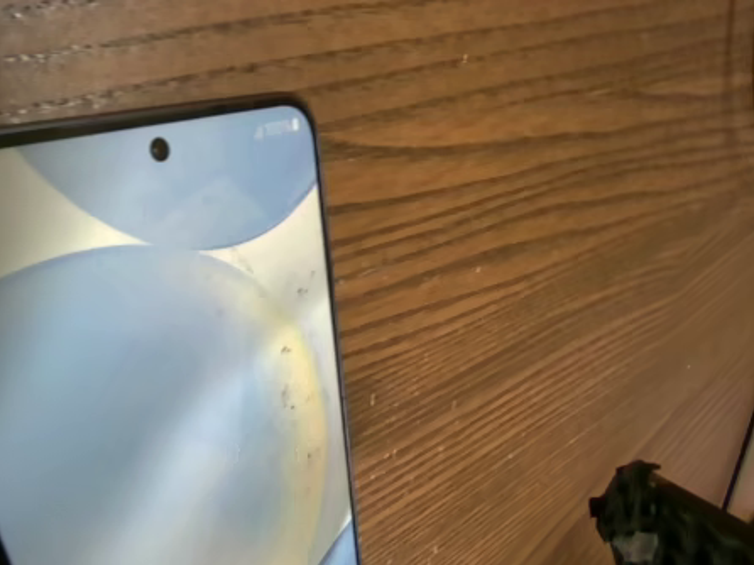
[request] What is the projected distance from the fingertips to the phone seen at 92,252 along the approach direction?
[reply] 0.8 centimetres
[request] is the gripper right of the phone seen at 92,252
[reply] yes
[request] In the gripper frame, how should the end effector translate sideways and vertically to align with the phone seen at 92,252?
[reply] left 3.2 centimetres, then up 4.3 centimetres
